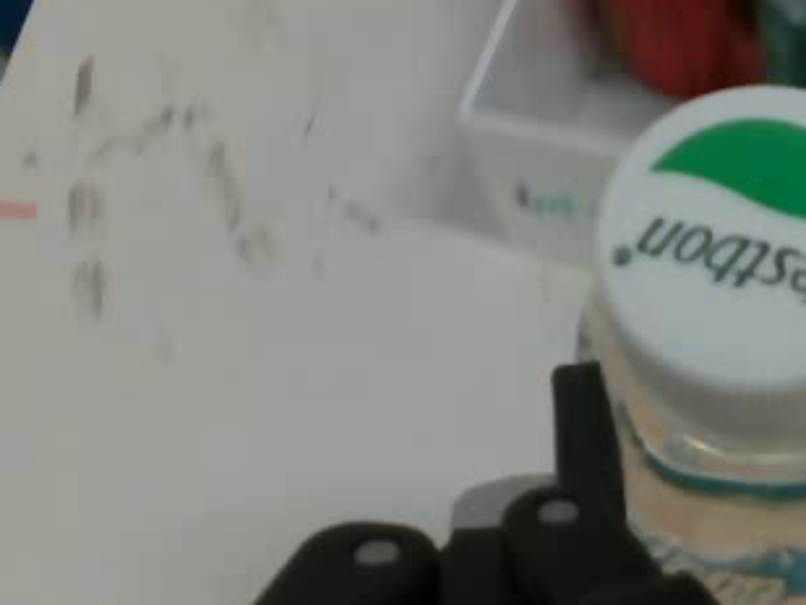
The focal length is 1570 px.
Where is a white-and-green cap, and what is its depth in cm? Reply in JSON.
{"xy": [760, 236], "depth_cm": 16.1}
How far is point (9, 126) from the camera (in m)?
0.542
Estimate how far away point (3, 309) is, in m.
0.509
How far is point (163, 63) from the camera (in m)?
0.543
